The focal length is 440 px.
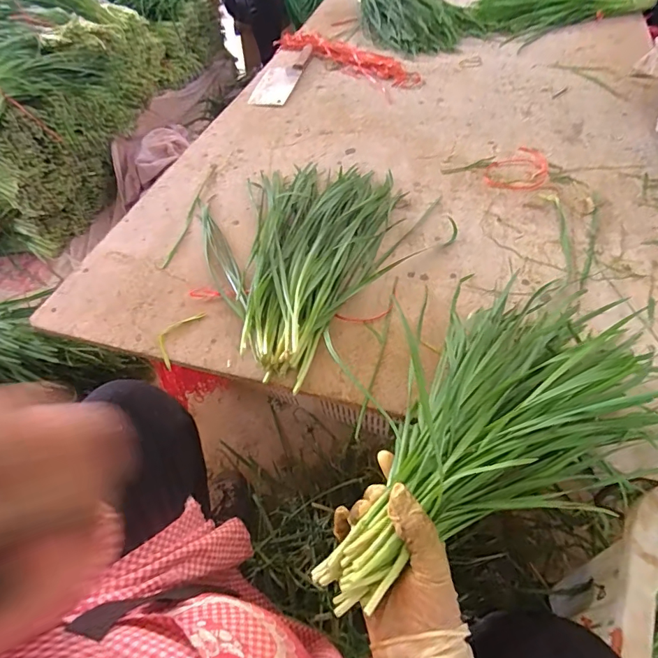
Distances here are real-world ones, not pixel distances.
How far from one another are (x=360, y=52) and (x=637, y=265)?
0.839m

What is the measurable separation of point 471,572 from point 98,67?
1489mm

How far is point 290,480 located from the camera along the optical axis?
2.654 feet

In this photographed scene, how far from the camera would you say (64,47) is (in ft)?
3.721

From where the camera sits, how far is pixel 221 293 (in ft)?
1.995

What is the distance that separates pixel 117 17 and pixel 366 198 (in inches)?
44.01

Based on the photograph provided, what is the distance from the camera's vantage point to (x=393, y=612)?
0.978 feet

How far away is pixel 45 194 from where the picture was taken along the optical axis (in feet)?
3.788

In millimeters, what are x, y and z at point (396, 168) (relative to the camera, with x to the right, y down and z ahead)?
(121, -287, 781)

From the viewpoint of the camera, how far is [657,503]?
41.8 centimetres

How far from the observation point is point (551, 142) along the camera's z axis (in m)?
0.806

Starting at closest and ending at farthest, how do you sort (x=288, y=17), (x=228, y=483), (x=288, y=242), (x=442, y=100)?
(x=288, y=242) < (x=228, y=483) < (x=442, y=100) < (x=288, y=17)

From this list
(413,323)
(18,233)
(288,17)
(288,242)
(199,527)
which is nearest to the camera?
(199,527)

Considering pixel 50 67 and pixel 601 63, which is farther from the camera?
pixel 50 67

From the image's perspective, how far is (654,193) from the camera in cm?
69.6

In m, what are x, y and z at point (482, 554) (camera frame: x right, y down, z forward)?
(0.248, 0.364, 0.705)

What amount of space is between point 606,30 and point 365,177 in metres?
0.836

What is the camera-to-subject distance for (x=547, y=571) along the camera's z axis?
70.7 cm

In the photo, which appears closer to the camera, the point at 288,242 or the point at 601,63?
the point at 288,242

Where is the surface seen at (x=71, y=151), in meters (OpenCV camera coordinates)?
(-0.711, -0.489, 1.205)

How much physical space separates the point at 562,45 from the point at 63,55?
1.260 meters

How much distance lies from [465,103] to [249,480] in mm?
882
